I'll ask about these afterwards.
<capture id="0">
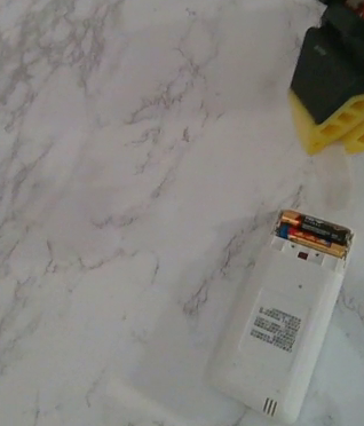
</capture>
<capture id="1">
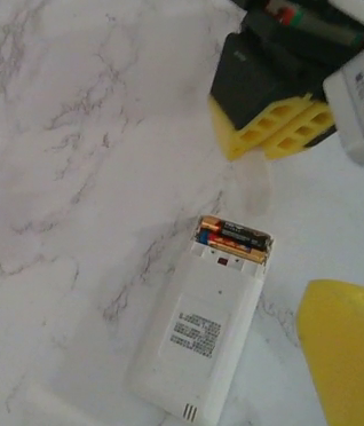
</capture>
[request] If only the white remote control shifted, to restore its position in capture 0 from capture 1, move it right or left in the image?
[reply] right
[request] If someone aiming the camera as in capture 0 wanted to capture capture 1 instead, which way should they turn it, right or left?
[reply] right
